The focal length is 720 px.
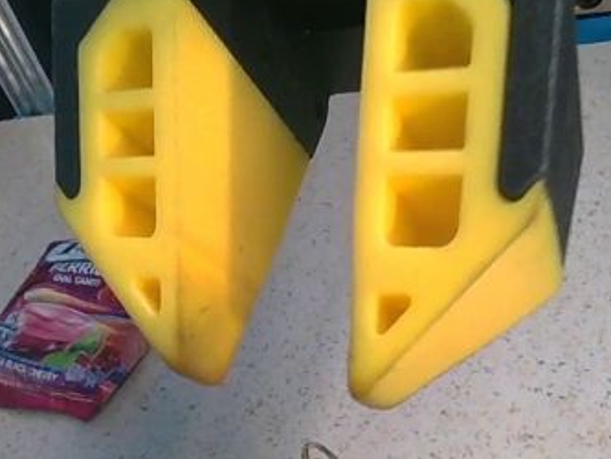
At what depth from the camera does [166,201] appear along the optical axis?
11.3cm

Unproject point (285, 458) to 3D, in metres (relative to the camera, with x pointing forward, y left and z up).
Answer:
(0.363, 0.011, -0.119)

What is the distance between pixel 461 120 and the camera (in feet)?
0.32

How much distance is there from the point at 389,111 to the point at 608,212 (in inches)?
15.24

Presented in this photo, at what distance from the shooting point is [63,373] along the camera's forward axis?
430 millimetres

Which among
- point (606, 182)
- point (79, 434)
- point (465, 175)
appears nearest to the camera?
point (465, 175)

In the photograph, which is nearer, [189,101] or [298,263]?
[189,101]

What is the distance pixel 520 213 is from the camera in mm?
89

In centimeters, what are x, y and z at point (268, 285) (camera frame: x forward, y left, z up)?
(47.6, 2.5, -3.8)

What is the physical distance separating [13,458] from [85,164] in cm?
35.6

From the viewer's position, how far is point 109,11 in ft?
0.39

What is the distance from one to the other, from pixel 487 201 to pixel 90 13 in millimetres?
72

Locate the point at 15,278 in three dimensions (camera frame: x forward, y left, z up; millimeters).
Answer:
(564, 231, -39)

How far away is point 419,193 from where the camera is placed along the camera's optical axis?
9.8 centimetres

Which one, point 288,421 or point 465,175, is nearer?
point 465,175

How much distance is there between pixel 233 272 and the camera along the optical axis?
12.8 centimetres

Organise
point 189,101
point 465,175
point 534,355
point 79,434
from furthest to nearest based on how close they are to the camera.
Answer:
1. point 79,434
2. point 534,355
3. point 189,101
4. point 465,175

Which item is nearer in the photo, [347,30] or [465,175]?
[465,175]

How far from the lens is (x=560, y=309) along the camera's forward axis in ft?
1.28

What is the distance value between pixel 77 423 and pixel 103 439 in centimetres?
2.6

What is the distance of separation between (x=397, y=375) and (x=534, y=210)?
0.03 m

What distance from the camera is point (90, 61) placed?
119 mm

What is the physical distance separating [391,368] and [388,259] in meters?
0.01
